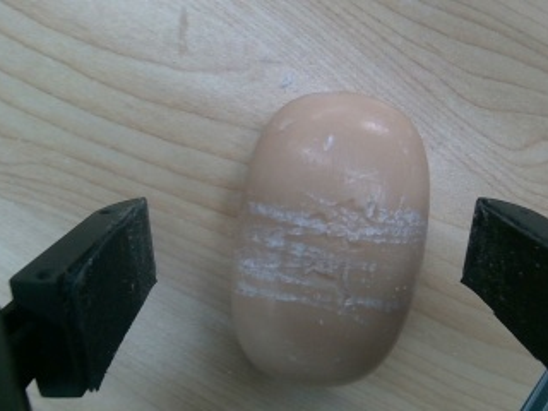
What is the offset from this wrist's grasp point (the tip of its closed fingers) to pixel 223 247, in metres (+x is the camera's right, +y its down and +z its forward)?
(-0.031, 0.008, 0.020)

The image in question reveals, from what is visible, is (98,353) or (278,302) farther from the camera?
(278,302)

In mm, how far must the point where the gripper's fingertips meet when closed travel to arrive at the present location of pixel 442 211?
52

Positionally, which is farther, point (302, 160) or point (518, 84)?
point (518, 84)

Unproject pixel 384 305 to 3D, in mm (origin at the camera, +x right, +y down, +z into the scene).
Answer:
(32, 29, 108)

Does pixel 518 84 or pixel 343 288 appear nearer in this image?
pixel 343 288

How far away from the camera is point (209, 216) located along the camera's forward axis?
131 millimetres

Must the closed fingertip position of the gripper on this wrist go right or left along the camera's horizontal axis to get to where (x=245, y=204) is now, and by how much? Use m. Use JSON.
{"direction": "left", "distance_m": 0.022}

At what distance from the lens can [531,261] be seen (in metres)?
0.072

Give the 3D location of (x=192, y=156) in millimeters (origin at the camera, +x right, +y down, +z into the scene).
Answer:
(-28, -17, 129)

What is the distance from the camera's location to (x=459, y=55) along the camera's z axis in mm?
126

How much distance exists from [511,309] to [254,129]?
3.57 inches

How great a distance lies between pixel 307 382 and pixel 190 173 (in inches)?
3.05

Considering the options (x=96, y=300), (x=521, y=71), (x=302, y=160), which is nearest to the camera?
(x=96, y=300)

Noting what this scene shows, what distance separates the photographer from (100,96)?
0.127 metres

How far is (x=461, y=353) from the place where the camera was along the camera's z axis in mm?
137

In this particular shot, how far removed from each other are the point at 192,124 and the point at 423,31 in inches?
3.36

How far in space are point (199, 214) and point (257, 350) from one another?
49 millimetres

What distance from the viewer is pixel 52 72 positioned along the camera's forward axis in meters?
0.126

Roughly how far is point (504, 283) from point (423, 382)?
0.076m

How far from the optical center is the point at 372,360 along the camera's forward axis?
0.365 feet

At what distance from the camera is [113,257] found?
0.252ft

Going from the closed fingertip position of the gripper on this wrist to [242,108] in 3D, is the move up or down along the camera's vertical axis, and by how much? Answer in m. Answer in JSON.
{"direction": "up", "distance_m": 0.039}

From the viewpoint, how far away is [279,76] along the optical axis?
0.126 m

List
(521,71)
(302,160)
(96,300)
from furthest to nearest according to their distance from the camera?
(521,71), (302,160), (96,300)

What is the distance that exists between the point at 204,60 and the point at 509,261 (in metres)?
0.107

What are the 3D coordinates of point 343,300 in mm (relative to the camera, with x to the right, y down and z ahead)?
(20, 27, 106)
